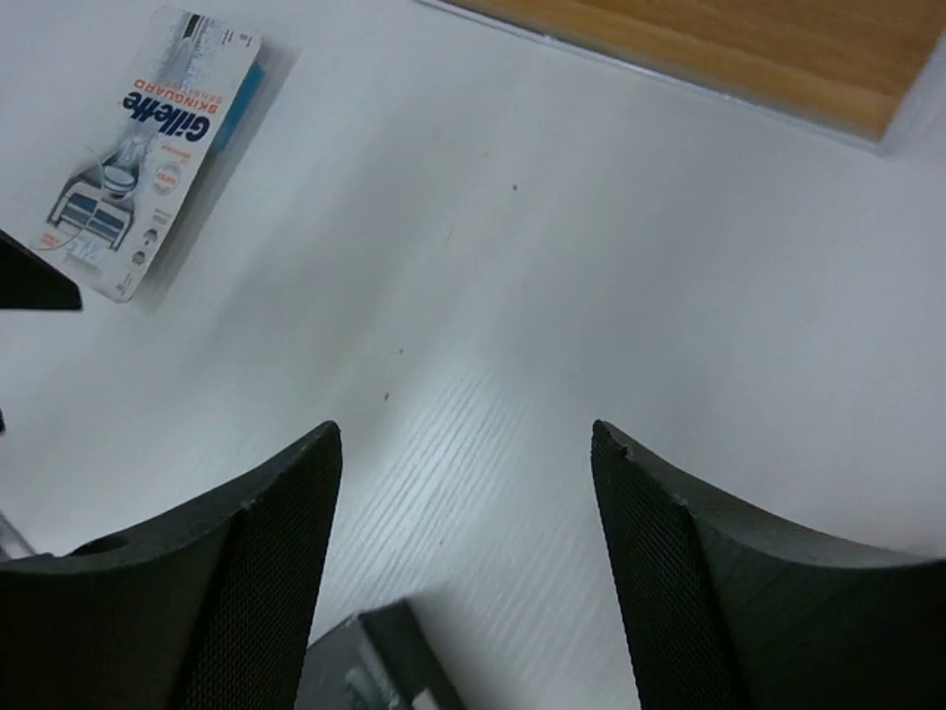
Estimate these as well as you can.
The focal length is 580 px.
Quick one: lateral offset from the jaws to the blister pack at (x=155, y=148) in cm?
Left: 20.7 cm.
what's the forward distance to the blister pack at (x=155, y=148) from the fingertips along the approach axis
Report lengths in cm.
Roughly 27.5 cm.
